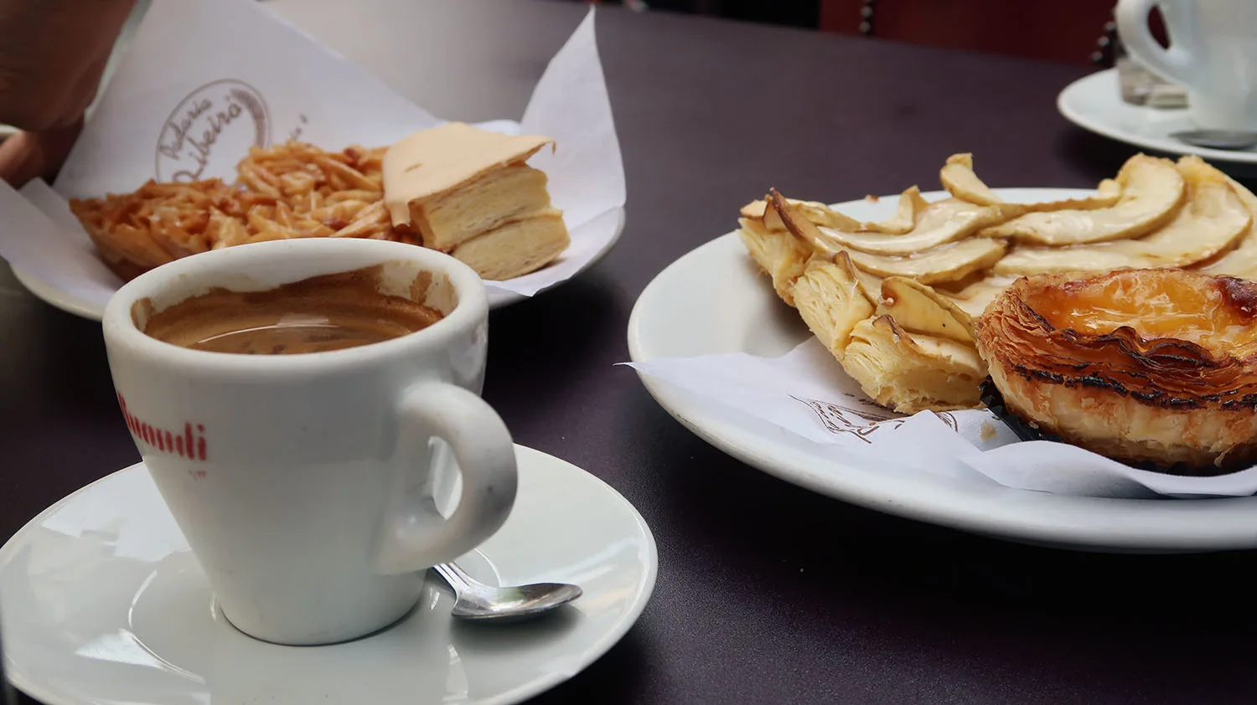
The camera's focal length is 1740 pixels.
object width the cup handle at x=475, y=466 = 20 millimetres
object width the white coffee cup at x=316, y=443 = 69 millimetres
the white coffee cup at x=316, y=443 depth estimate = 301 millimetres
